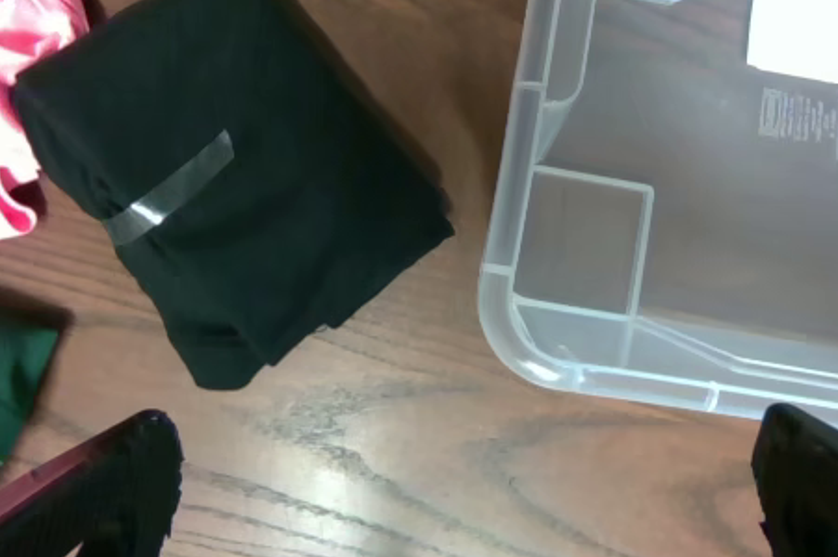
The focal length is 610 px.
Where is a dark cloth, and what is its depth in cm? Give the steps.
Pixel: (314, 218)
Opposite edges: (120, 12), (342, 322)
Size in pixels = √((342 - 120)² + (322 - 12)²) = 381 px
Real size ≈ 17.0 cm
Distance from the camera = focal length · real size / size in pixels = 610 · 17.0 / 381 = 27.2 cm
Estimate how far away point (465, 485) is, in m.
0.305
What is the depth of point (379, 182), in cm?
27.8
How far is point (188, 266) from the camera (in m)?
0.256
